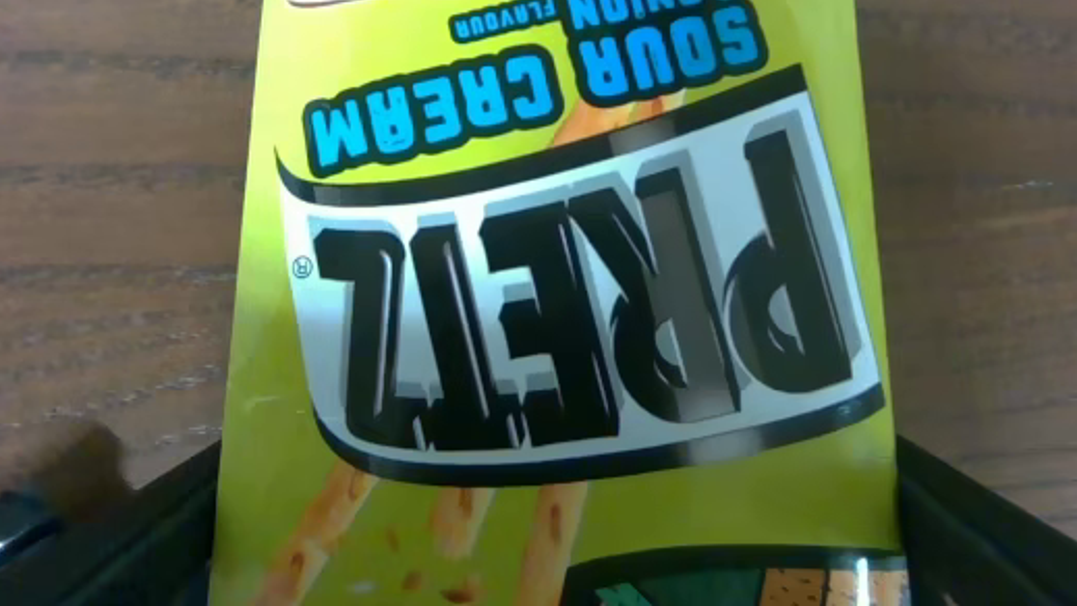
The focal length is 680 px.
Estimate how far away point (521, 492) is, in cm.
6.8
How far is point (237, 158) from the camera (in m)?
0.105
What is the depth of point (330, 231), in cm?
7.4
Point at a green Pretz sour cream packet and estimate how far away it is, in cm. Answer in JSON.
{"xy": [561, 409], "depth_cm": 6.9}
